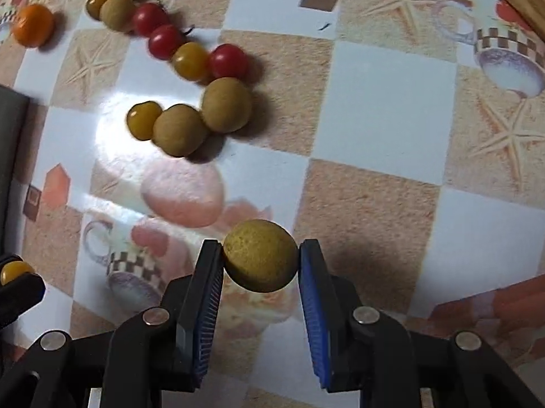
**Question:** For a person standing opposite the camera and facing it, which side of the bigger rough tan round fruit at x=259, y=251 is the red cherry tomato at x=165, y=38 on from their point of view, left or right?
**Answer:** Right

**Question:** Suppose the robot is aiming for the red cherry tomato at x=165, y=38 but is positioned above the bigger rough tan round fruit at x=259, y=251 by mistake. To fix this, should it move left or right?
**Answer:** Left

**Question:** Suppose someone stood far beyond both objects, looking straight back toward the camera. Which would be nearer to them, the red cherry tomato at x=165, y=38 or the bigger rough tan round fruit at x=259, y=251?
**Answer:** The red cherry tomato

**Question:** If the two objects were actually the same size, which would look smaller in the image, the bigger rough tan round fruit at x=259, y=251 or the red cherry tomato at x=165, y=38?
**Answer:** The red cherry tomato

